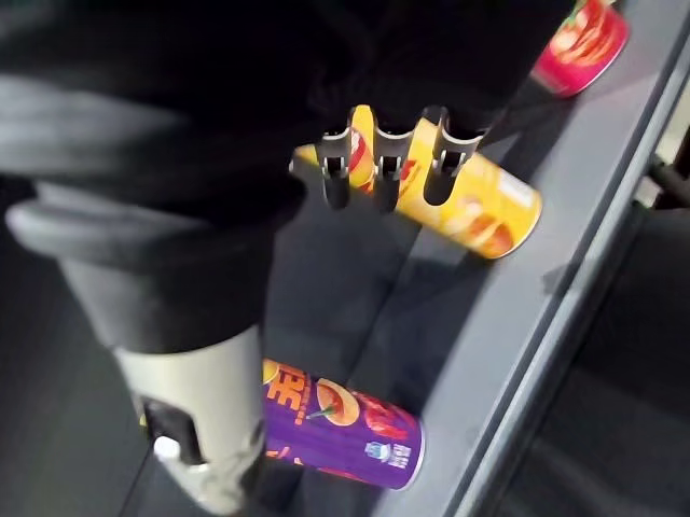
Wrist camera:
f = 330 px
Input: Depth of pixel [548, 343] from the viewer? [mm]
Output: Estimated at 228 mm.
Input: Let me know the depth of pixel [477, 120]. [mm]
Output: It's 105 mm away.
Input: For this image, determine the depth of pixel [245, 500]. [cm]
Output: Roughly 9.6 cm.
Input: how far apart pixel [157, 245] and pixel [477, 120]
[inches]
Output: Somewhere around 4.0 in.
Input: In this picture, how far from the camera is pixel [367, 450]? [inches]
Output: I'd estimate 9.9 in.
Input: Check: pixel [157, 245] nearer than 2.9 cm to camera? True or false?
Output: false
